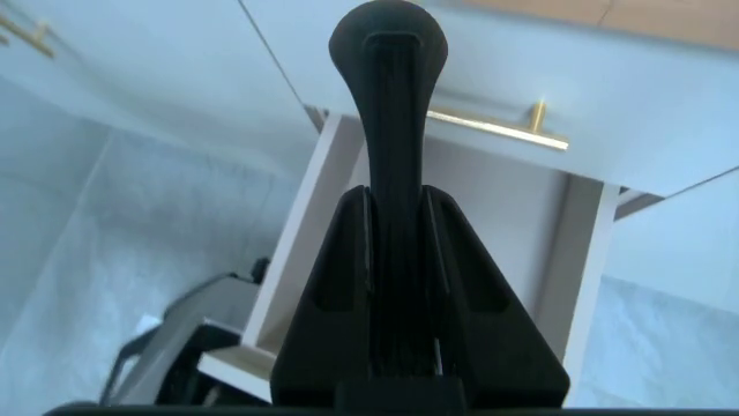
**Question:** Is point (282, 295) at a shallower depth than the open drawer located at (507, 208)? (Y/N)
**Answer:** Y

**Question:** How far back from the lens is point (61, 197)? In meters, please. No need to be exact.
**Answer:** approximately 1.04 m

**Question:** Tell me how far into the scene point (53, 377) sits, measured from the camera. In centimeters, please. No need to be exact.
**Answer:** approximately 116 cm

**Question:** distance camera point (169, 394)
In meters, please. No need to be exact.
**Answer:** approximately 0.73 m

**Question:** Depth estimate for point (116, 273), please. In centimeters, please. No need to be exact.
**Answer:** approximately 110 cm

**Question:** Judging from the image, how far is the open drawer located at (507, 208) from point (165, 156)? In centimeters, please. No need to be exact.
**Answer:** approximately 94 cm

